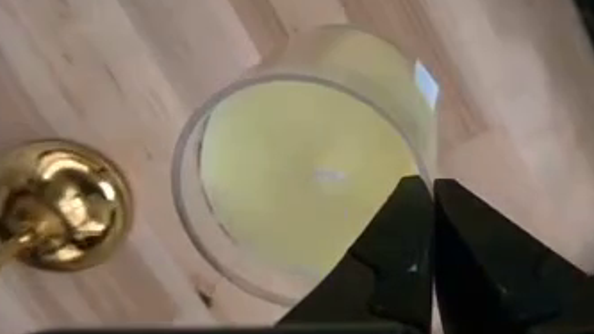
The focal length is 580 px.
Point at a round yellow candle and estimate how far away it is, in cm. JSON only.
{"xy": [307, 159], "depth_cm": 12.2}
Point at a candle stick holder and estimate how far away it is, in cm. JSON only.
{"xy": [57, 192], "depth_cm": 27.0}
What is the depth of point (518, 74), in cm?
27.9
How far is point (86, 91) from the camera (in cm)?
26.8
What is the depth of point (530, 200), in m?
0.296
